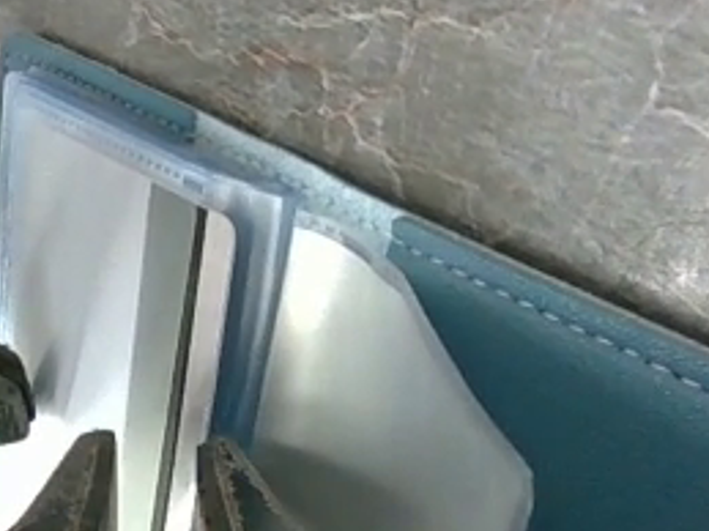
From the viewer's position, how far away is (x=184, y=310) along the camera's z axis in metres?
0.149

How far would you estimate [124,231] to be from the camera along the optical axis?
160mm

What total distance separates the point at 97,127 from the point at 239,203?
0.119 feet

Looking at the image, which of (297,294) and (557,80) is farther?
(297,294)

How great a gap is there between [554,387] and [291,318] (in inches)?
1.50

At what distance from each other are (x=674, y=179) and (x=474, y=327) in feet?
0.086

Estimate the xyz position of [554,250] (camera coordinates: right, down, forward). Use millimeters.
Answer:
(20, -1, 118)

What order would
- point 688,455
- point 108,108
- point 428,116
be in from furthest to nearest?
point 108,108, point 428,116, point 688,455

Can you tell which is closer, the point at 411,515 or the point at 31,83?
the point at 411,515

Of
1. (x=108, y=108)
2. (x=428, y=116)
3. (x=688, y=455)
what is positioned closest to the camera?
(x=688, y=455)

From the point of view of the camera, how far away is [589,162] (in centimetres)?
11.4

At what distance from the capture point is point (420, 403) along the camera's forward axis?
0.124 m

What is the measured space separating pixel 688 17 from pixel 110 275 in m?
0.092

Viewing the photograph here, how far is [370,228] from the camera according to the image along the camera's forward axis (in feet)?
0.434

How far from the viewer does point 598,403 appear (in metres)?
0.112

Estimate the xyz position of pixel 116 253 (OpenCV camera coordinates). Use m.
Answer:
(-0.037, -0.002, 0.162)

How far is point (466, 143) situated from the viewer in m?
0.124

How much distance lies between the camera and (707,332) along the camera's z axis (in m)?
0.107

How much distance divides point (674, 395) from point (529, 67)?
37 millimetres

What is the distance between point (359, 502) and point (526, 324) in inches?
1.25

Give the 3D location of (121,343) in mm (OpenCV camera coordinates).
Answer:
(-36, 12, 162)

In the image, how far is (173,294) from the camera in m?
0.151

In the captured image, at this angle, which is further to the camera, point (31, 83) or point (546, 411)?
point (31, 83)
